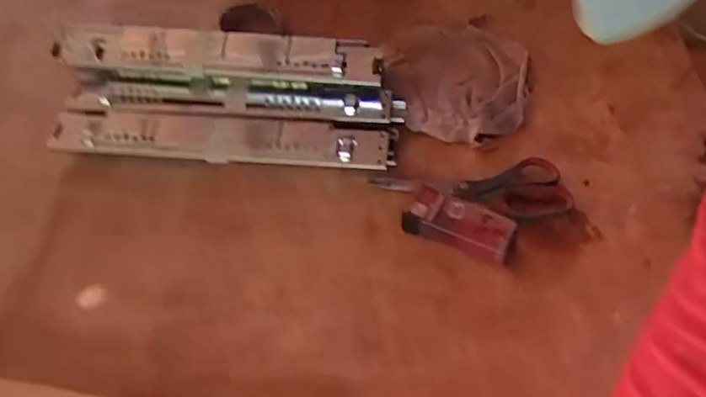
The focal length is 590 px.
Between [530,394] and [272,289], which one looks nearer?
[530,394]

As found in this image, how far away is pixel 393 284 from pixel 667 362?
35.6 cm

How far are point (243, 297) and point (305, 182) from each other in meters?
0.139

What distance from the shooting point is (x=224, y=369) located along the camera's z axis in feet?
1.732

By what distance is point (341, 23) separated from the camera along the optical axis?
897 millimetres

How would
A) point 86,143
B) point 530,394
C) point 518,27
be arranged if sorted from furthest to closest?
point 518,27 > point 86,143 > point 530,394

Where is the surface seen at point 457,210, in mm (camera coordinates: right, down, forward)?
(103, 12, 582)

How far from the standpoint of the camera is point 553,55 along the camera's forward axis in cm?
72.1

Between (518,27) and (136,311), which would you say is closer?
(136,311)

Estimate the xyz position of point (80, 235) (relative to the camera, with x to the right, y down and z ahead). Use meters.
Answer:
(-0.280, 0.039, 0.612)

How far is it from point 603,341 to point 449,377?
145 millimetres

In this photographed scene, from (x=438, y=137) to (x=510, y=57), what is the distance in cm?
14.0

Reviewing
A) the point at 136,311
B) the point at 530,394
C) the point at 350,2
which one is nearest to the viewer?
the point at 530,394

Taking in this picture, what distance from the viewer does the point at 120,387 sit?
0.521 m

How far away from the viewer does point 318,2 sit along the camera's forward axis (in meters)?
0.861

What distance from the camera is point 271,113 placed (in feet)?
2.170

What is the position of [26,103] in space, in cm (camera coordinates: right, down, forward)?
(-43.6, -12.6, 79.3)

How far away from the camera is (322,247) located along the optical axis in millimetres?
600

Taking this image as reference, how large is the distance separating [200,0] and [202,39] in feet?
1.063

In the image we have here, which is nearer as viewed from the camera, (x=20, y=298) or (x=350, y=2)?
(x=20, y=298)

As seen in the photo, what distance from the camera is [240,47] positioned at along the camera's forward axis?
671mm

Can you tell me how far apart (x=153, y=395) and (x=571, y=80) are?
561 millimetres

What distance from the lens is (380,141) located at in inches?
24.91
